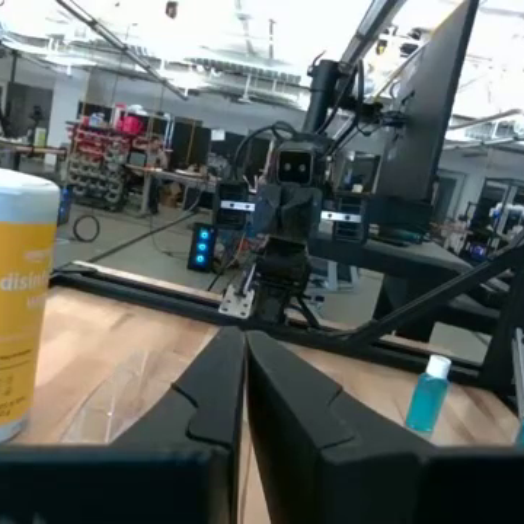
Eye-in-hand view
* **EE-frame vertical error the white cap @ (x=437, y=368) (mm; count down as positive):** 189
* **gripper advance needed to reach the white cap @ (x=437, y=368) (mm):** 292
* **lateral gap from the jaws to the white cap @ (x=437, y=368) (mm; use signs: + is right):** 215
